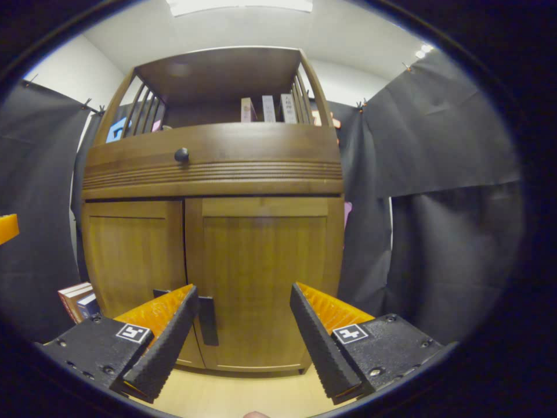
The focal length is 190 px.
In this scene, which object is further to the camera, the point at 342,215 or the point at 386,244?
the point at 386,244

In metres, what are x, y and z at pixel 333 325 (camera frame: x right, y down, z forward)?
(0.036, 0.074, 0.084)

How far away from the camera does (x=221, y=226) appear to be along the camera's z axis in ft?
0.859

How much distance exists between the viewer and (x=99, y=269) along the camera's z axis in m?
0.216

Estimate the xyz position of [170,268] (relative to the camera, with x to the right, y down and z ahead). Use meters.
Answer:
(-0.170, 0.110, 0.245)

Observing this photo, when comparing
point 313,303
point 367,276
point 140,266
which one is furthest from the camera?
point 367,276

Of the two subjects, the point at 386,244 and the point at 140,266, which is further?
the point at 386,244

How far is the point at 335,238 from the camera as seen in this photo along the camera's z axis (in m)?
0.282

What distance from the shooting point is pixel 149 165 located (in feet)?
0.782

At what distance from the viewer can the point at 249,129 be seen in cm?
27.3

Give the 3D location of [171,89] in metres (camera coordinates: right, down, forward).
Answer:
(-0.374, -0.528, 0.473)

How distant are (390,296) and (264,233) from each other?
2.985 ft

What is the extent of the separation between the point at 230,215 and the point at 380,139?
949mm

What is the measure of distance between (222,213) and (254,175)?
3.16 inches

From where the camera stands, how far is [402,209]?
2.459 feet

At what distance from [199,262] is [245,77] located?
0.668 metres

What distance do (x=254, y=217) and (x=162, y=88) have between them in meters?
0.681

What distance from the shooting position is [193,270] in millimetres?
252

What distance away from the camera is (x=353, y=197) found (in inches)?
34.64

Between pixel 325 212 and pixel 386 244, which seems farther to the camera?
pixel 386 244

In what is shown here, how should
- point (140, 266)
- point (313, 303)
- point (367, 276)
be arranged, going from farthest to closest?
1. point (367, 276)
2. point (140, 266)
3. point (313, 303)

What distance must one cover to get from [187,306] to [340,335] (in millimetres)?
104

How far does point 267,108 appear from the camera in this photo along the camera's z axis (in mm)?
502
